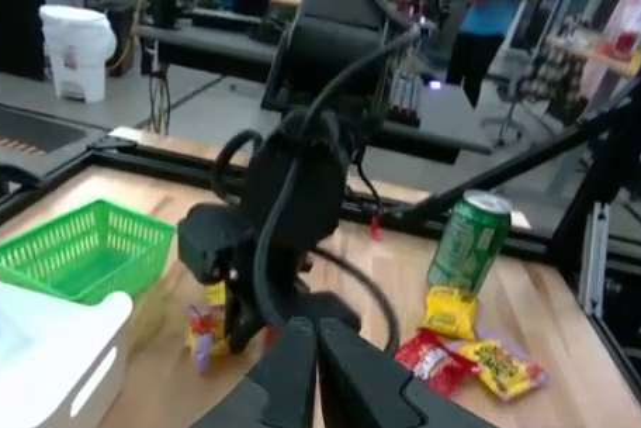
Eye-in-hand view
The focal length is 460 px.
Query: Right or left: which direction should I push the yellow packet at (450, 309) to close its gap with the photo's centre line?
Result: left
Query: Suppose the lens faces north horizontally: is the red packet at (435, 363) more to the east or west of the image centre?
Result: east
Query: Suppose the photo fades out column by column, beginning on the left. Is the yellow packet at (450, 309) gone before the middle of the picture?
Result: no
